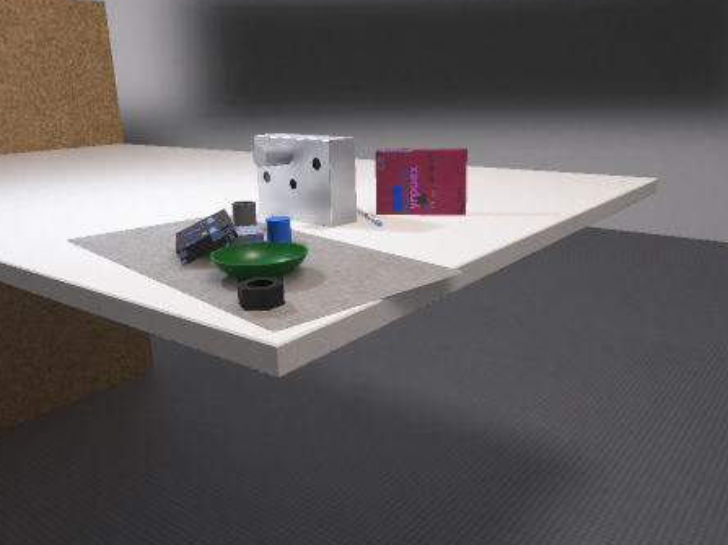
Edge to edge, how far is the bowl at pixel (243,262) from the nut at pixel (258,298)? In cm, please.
3.0 cm
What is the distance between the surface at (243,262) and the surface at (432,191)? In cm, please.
37.2 cm
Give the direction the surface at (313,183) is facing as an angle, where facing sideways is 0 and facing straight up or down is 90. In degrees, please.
0°
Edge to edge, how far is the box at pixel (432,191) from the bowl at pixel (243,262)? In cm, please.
29.5 cm
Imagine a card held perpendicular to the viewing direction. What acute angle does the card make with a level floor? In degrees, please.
74°
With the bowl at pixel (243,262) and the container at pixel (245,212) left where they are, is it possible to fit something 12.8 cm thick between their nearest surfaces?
Yep
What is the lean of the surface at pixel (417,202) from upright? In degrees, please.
0°
